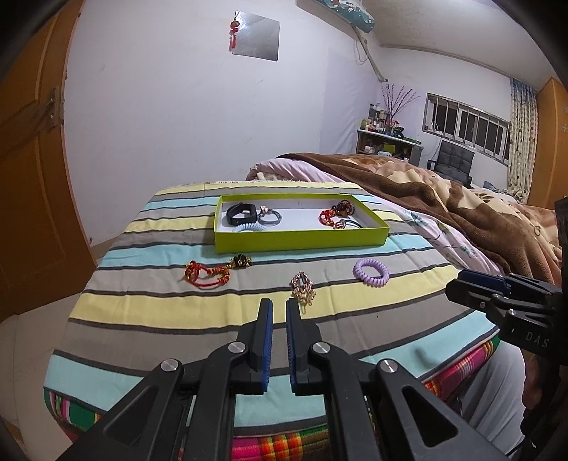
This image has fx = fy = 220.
<question>10 centimeters: is the spot at pixel (x=396, y=357) farther than that from the camera? Reply YES or NO.</question>
<answer>YES</answer>
<question>Given the spot at pixel (x=195, y=109) and the spot at pixel (x=273, y=109), return the one closer to the camera.</question>
<answer>spot at pixel (x=195, y=109)</answer>
<question>Say the depth of the spot at pixel (x=260, y=157). Give it in centimetres. Number only.</question>
<answer>157.6</answer>
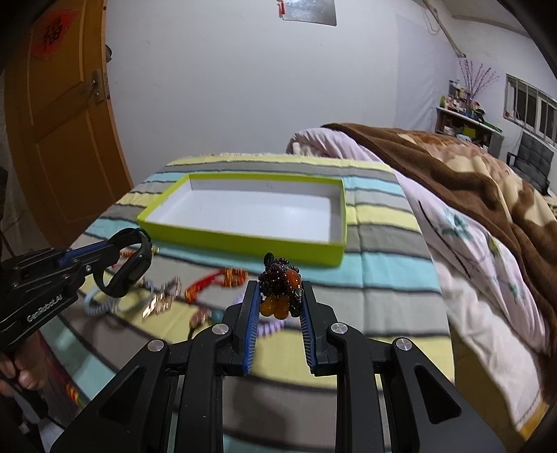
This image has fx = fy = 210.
<question>30 centimeters: is the spot at pixel (x=333, y=396) farther than that from the camera? Reply YES or NO.</question>
<answer>NO</answer>
<question>Given the spot at pixel (x=390, y=293) and the spot at pixel (x=272, y=308), return the one closer to the camera.</question>
<answer>spot at pixel (x=272, y=308)</answer>
<question>Say the depth of the spot at pixel (x=336, y=82). Give it in centimetres. Number only.</question>
<answer>118.6</answer>
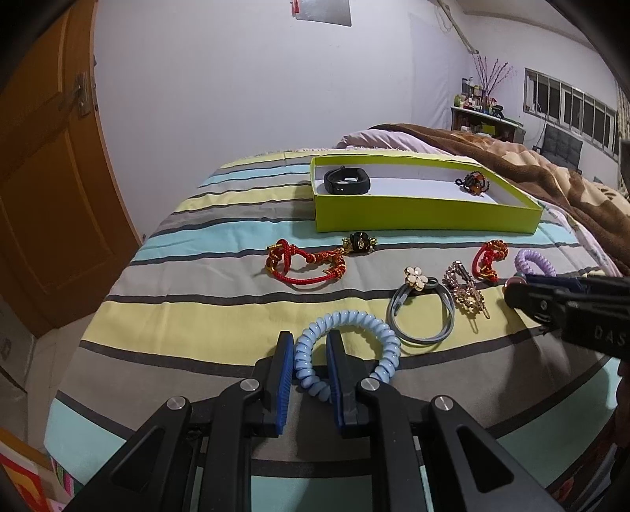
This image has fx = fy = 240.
<question>200 centimeters: is the spot at pixel (x=273, y=111) farther than that from the camera? Reply YES or NO.</question>
<answer>NO</answer>
<question>Given the spot at pixel (x=304, y=140) and the spot at pixel (x=175, y=265), return the one closer to the camera.</question>
<answer>spot at pixel (x=175, y=265)</answer>
<question>Say the depth of the spot at pixel (x=350, y=112). Give it in centimetres. Number only.</question>
<answer>128.9</answer>
